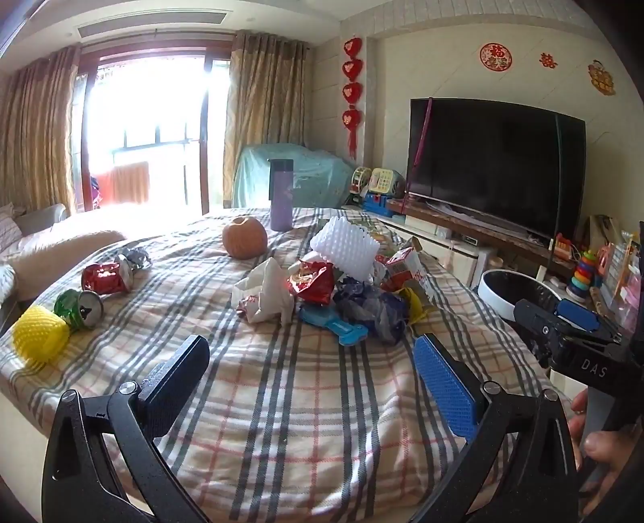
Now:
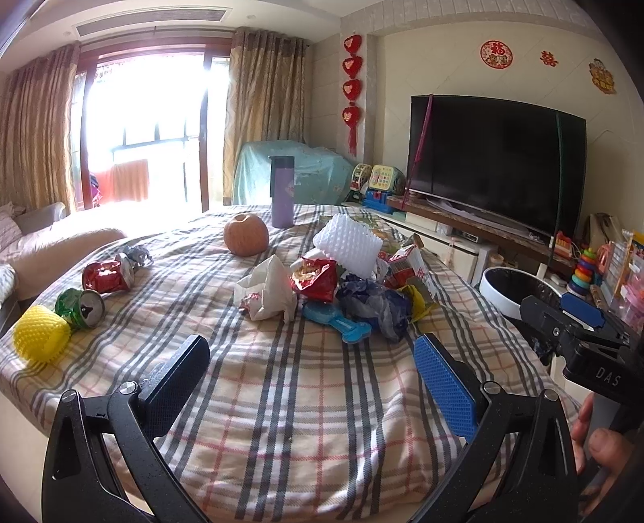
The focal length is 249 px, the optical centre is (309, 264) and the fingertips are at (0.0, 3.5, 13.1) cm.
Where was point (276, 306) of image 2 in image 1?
[273, 308]
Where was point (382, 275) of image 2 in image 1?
[379, 278]
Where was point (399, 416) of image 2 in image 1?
[395, 418]
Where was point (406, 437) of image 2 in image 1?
[402, 440]
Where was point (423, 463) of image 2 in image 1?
[419, 466]
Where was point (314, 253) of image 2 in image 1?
[311, 256]
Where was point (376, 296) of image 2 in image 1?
[373, 299]
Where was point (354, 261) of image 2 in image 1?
[351, 264]
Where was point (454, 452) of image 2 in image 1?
[450, 455]
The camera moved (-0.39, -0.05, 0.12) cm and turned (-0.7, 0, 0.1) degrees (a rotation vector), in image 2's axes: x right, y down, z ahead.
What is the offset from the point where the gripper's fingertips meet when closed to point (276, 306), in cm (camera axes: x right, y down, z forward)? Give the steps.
Same point in image 1: (273, 308)
Lens distortion: small
With the camera's turn undone = (273, 308) rotated by (0.7, 0, -0.1) degrees = (273, 305)
Parallax in x = 273 - 276 = -3 px, too small to triangulate
Depth by eye ≈ 29.5 cm
Right of the camera = (x - centre x) · depth / focal length = (276 - 309) · 29.5 / 249 = -3.9 cm
Down from the camera = (y - centre y) · depth / focal length = (306 - 264) · 29.5 / 249 = 5.0 cm
Offset = (right, down, depth) - fingertips = (-3.9, 5.0, 29.5) - (0.0, 3.5, 13.1) = (-3.9, 1.5, 16.4) cm
Would the fingertips close on that exact spot? no
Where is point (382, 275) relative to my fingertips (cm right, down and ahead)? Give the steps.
Same point in image 1: (379, 278)
Lens distortion: small
With the camera's turn undone = (379, 278) rotated by (0.7, 0, -0.1) degrees = (379, 275)
Parallax in x = 379 - 382 = -3 px, too small to triangulate
Depth by eye ≈ 34.6 cm
Right of the camera ≈ 10.3 cm
Down from the camera ≈ 1.6 cm
Offset = (right, down, depth) - fingertips = (10.3, 1.6, 34.6) - (0.0, 3.5, 13.1) = (10.3, -1.9, 21.5) cm
Would the fingertips close on that exact spot? no
